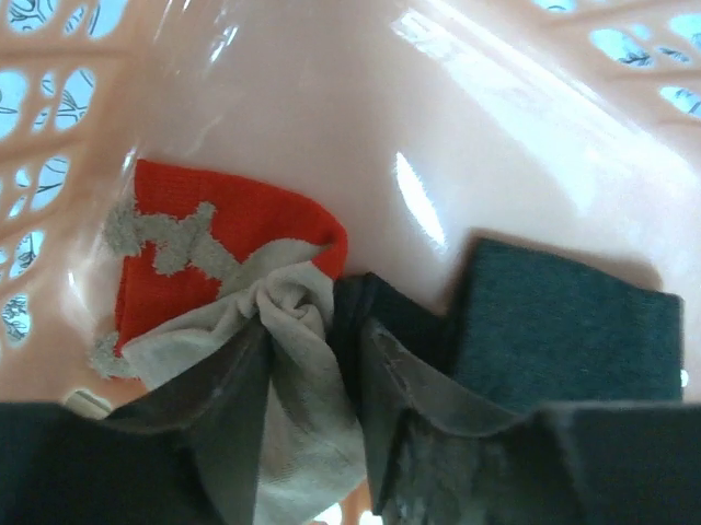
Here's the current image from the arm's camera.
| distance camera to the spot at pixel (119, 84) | 125 millimetres |
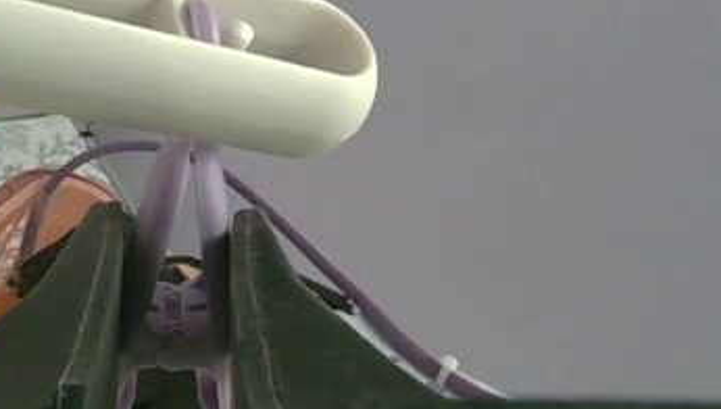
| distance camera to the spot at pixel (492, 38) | 741 millimetres |
